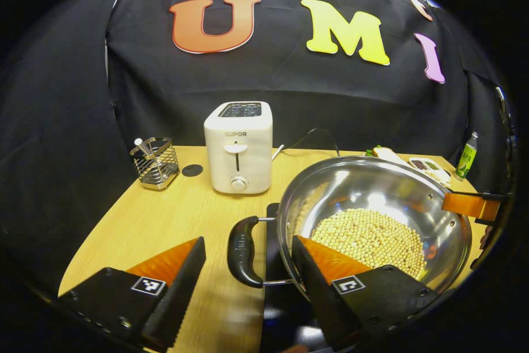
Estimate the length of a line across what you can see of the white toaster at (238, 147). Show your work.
Real span ≈ 11.0 cm
Endpoints: (206, 147), (272, 147)
Span in pixels = 272 - 206 = 66 px
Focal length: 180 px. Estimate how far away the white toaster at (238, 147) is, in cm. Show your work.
Distance from the camera = focal length * real span / span in pixels = 180 * 11.0 / 66 = 30.0 cm
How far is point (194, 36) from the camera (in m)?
0.425
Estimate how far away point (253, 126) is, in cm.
27.7
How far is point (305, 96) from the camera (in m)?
0.541
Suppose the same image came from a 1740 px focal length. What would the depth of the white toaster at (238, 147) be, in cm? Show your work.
Distance from the camera = focal length * real span / span in pixels = 1740 * 11.0 / 66 = 290.0 cm
